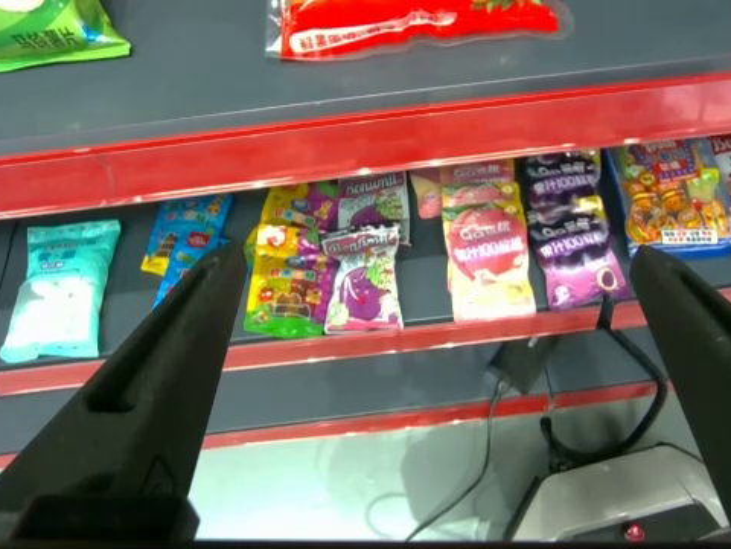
| depth to the candy packets at pixel x=489, y=227 | 67.8 centimetres. |
